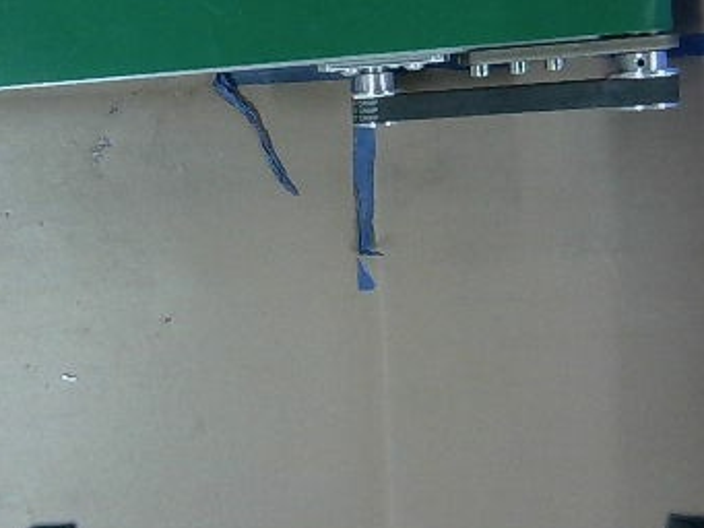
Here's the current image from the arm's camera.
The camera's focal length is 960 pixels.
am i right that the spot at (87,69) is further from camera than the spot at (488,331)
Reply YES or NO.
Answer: NO.
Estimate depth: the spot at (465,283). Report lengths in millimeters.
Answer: Roughly 449 mm.
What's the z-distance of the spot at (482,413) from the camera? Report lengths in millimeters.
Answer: Roughly 463 mm.
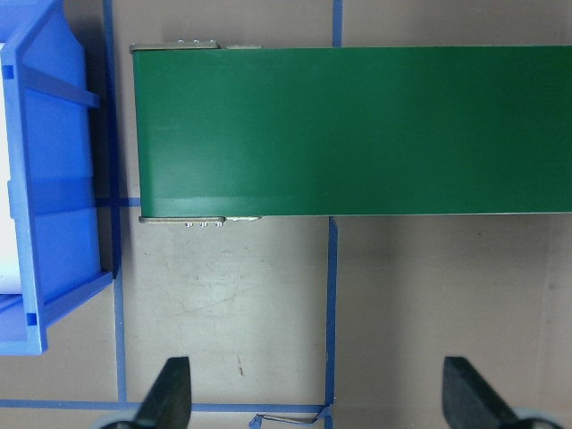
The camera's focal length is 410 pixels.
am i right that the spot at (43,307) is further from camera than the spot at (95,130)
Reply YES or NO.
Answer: NO.
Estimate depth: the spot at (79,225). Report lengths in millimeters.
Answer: Roughly 416 mm.
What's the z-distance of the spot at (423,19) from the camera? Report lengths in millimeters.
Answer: Roughly 431 mm.
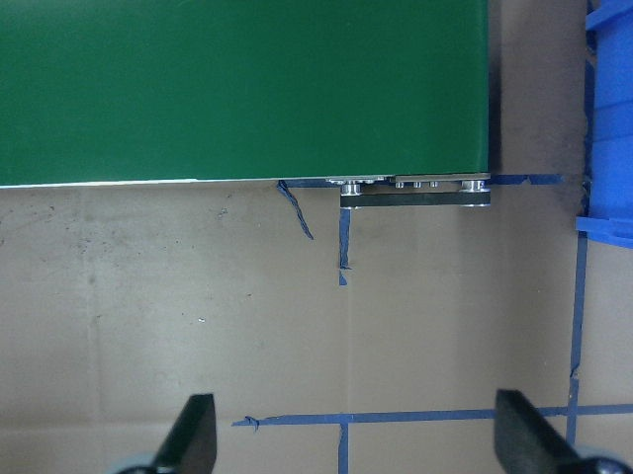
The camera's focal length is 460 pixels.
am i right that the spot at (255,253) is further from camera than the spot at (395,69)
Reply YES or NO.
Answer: YES.
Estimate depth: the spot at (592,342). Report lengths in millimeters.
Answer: Roughly 472 mm.
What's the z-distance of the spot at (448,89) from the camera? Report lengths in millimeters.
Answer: Roughly 370 mm.
